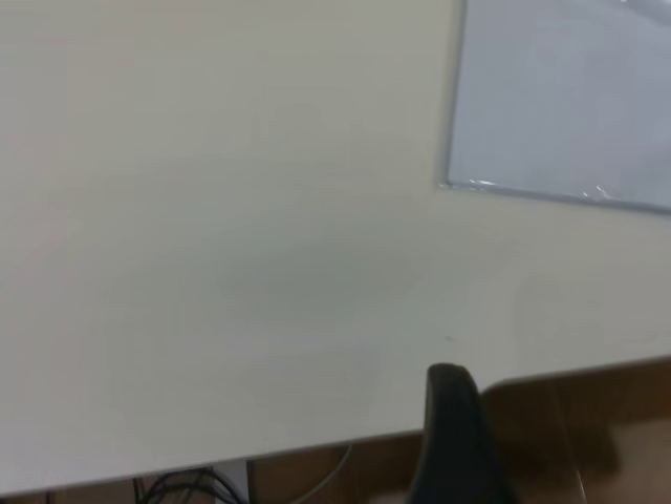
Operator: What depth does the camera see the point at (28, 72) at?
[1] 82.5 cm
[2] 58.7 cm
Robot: [2] 58.7 cm
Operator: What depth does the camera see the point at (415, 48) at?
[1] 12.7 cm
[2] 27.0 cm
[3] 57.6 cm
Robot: [3] 57.6 cm
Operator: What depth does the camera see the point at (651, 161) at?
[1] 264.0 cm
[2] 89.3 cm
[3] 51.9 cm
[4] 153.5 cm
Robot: [3] 51.9 cm
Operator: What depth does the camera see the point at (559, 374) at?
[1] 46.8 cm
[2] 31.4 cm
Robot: [1] 46.8 cm
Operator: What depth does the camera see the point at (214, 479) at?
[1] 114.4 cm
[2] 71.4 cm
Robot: [1] 114.4 cm
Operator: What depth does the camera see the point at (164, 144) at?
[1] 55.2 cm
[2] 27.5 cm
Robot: [1] 55.2 cm
